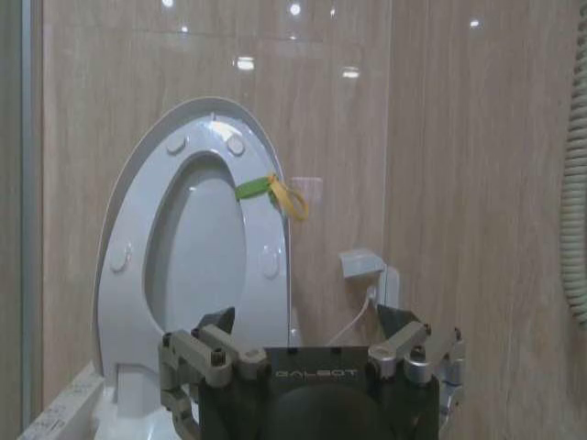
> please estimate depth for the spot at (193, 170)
It's about 25.8 inches away.
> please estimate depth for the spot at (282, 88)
It's about 35.8 inches away.
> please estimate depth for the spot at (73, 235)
It's about 34.7 inches away.
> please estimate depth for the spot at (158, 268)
It's about 24.3 inches away.
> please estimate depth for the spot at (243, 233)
It's about 25.5 inches away.
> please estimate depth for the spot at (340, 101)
It's about 35.9 inches away.
